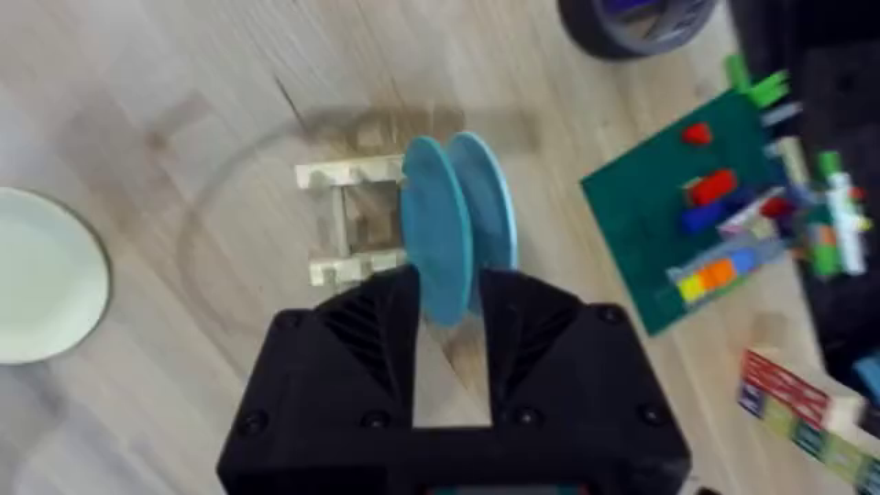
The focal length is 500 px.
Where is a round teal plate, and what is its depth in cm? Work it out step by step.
Location: (435, 219)
Edge pixels: (427, 137), (446, 325)
Size in the image = sqrt((446 - 427)^2 + (325 - 137)^2) = 189 px
Physical size: about 10.9 cm
Depth = focal length * physical size / size in the image = 500 * 10.9 / 189 = 28.8 cm
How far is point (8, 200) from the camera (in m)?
0.303
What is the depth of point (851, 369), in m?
1.596
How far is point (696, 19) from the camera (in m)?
0.326
